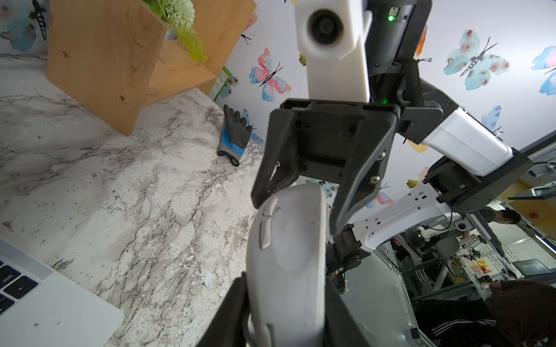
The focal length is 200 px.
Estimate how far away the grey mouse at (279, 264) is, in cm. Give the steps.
Real span ≈ 3.0 cm
Endpoints: (246, 264), (325, 266)
Span in the image = √((325 - 246)² + (266 - 264)²) = 79 px
Distance = focal length · real span / span in the image = 200 · 3.0 / 79 = 7.6 cm
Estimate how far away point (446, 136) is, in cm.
23.5
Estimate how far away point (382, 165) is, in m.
0.132
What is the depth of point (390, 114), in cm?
13.1
